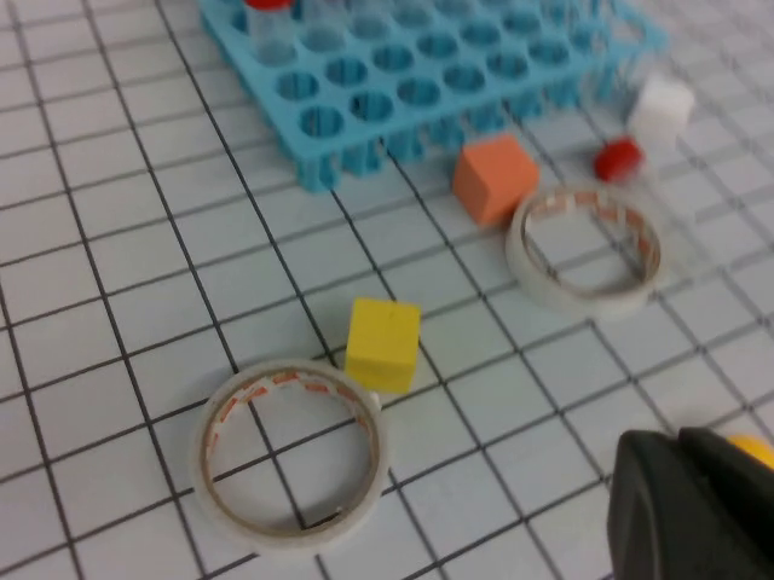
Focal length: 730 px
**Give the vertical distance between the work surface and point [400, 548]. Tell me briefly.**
Its height is 0.0 inches.

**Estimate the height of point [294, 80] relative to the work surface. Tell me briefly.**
Its height is 1.7 inches.

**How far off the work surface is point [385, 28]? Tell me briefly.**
It's 1.9 inches up.

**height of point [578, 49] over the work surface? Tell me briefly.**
It's 1.8 inches up.

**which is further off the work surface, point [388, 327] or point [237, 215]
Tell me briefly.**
Point [388, 327] is higher.

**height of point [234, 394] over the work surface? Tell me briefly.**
It's 0.6 inches up.

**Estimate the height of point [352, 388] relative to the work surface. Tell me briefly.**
Its height is 0.7 inches.

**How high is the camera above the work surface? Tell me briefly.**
It's 13.3 inches up.

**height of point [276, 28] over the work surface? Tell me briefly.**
It's 2.8 inches up.

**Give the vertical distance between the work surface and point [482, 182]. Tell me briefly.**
Its height is 1.2 inches.

